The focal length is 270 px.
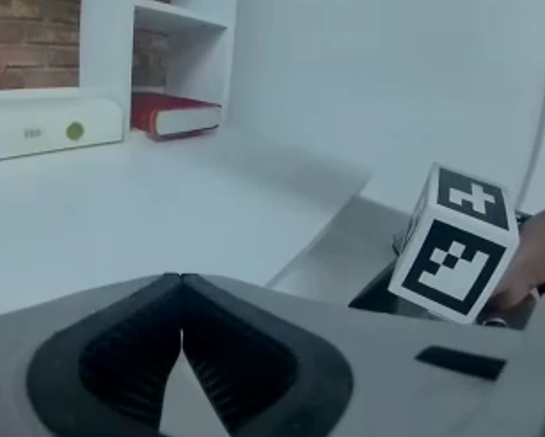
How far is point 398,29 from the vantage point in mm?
629

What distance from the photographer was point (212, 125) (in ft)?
1.724

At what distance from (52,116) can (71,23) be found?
1.344 ft

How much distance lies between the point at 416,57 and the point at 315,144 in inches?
15.43

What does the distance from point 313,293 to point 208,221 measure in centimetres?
20.6

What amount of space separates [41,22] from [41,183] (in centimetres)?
51.4

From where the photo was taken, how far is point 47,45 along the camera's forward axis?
39.1 centimetres

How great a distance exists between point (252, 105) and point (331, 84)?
300mm

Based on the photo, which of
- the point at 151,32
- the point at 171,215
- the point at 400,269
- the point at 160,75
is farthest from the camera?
the point at 160,75

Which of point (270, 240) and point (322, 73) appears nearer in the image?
point (270, 240)

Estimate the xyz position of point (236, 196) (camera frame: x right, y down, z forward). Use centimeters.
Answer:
(-4.0, -2.5, 31.6)

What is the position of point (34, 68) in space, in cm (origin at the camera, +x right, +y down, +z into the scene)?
(-54.7, -33.7, 39.4)

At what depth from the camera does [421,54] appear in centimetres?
63.5

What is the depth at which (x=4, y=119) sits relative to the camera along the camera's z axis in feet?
0.700

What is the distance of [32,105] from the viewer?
276 mm

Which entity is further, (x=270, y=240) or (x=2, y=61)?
(x=2, y=61)

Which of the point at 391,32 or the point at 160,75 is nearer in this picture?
the point at 391,32

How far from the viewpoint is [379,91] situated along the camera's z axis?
727 mm

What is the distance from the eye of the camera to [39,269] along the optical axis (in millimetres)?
143

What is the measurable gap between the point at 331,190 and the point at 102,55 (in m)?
0.473

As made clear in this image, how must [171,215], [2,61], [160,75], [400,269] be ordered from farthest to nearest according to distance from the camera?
1. [160,75]
2. [2,61]
3. [171,215]
4. [400,269]

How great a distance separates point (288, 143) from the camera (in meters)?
0.926

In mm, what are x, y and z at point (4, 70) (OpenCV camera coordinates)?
(-586, -310, 335)
